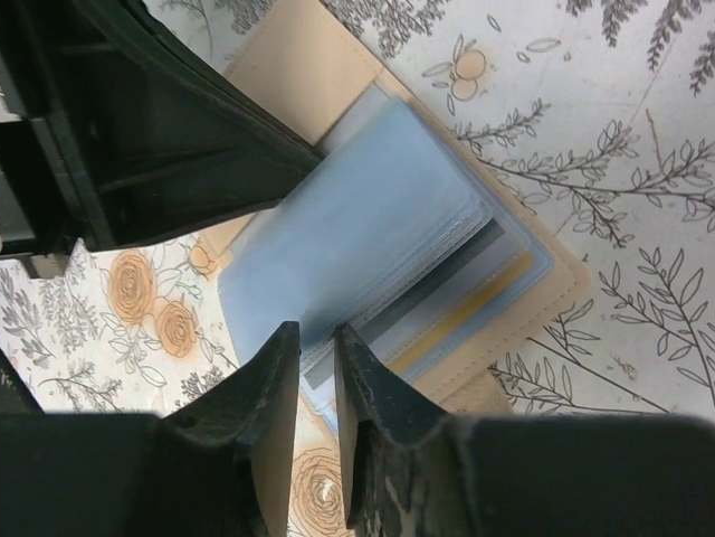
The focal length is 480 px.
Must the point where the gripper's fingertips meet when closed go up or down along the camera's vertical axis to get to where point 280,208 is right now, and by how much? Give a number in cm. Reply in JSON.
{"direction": "up", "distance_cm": 4.2}

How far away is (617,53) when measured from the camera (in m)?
0.143

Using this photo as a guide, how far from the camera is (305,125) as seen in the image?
0.194 m

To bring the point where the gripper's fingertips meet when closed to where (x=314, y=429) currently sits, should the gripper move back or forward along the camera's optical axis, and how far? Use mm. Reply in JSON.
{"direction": "forward", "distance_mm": 41}

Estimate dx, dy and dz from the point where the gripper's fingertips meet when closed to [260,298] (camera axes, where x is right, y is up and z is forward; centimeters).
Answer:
(-1.9, 1.0, 0.7)

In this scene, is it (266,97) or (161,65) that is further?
(266,97)

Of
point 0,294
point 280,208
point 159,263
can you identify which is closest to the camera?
point 280,208

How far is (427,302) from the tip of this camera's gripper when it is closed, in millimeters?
35

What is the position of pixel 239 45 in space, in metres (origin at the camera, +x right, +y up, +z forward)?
(-0.053, 0.099, 0.212)

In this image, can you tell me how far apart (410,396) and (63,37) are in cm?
12.6

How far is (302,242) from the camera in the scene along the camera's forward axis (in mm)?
153

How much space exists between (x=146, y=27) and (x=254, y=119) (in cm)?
4.1

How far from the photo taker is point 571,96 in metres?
0.149

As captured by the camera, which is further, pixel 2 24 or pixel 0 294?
pixel 0 294

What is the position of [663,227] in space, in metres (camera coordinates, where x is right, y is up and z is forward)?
(0.083, 0.011, 0.137)

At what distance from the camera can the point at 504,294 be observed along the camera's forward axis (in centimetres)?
15.1

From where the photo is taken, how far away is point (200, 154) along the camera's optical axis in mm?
156

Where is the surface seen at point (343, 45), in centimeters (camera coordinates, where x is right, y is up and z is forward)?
(-0.6, 8.6, 18.6)

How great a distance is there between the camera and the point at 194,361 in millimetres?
222

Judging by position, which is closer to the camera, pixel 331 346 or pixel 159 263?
pixel 331 346

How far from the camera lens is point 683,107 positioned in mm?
136

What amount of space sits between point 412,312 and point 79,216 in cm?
10.8

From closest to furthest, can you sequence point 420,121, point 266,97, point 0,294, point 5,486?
point 5,486 < point 420,121 < point 266,97 < point 0,294

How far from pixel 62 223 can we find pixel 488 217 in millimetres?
126

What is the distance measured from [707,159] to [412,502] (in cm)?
13.3

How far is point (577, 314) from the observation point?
0.482 feet

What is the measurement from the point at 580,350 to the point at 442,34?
0.112m
